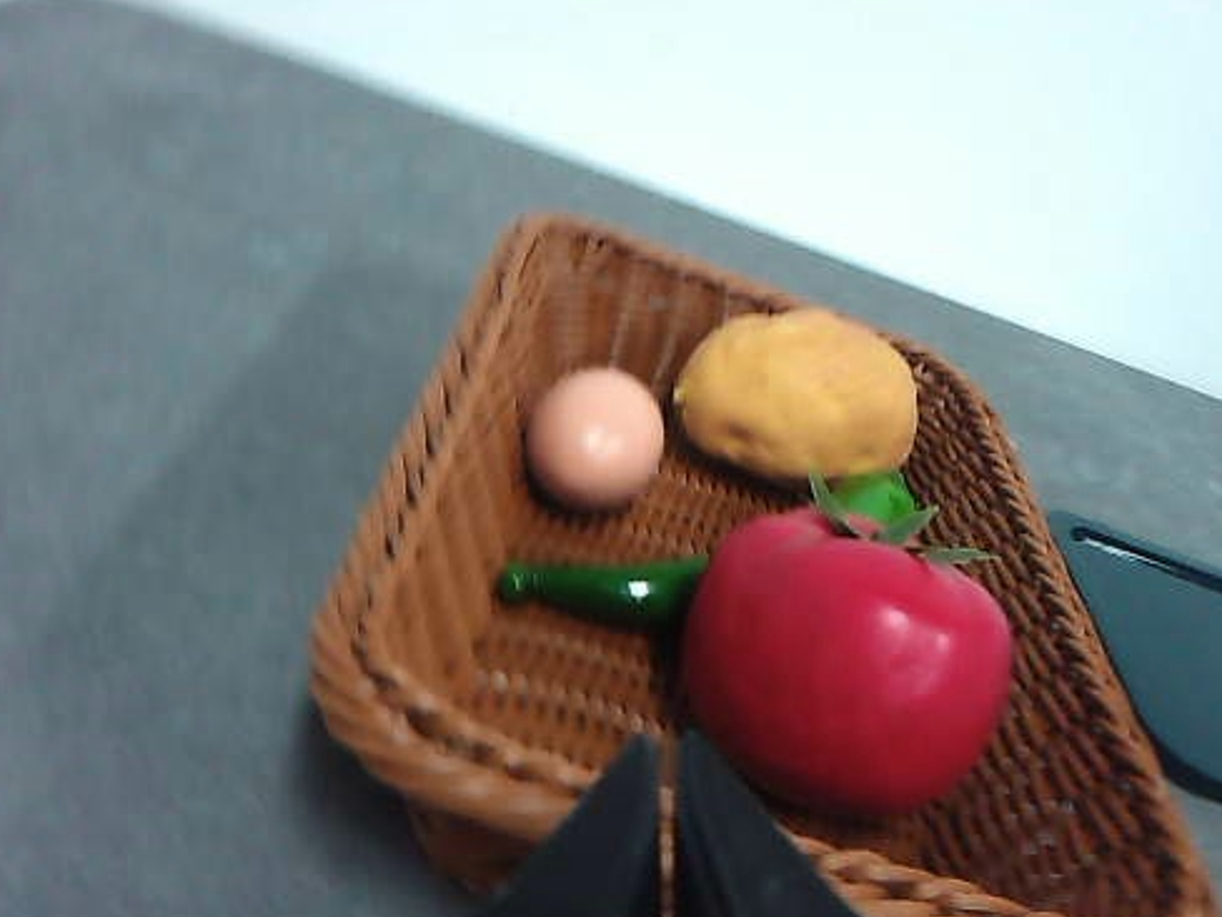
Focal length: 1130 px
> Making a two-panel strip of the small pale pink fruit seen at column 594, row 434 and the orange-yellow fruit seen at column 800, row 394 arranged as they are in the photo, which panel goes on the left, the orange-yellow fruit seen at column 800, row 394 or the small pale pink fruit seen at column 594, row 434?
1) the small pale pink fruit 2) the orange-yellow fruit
1) the small pale pink fruit
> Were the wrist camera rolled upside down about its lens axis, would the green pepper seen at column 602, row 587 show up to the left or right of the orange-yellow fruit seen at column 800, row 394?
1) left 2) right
2) right
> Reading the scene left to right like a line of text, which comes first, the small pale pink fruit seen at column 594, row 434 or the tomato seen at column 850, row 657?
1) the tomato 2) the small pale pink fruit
2) the small pale pink fruit
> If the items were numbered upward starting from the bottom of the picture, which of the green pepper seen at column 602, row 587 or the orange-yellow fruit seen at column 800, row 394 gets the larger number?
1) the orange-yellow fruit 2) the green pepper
1) the orange-yellow fruit
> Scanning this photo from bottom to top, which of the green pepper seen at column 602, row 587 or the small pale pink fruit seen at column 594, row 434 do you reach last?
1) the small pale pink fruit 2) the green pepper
1) the small pale pink fruit
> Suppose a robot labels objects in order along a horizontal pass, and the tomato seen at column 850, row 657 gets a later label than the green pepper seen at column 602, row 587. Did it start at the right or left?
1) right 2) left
2) left
